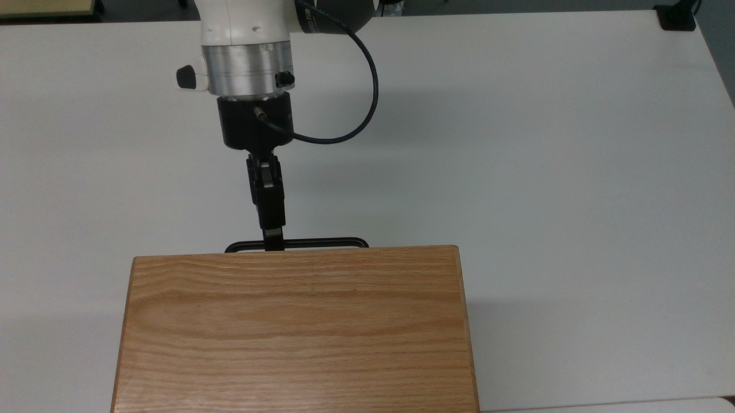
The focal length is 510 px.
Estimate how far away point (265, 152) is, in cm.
52.4
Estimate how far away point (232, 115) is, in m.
0.514
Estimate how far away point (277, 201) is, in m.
0.521
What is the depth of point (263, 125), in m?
0.516
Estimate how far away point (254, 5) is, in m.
0.473
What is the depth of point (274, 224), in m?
0.545
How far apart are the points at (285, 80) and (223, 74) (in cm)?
5.9
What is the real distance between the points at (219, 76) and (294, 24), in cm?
12.1
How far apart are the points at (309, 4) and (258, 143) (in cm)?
16.0
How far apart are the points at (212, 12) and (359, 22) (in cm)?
16.3
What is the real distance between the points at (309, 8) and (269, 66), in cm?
9.7
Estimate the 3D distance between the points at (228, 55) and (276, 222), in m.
0.174
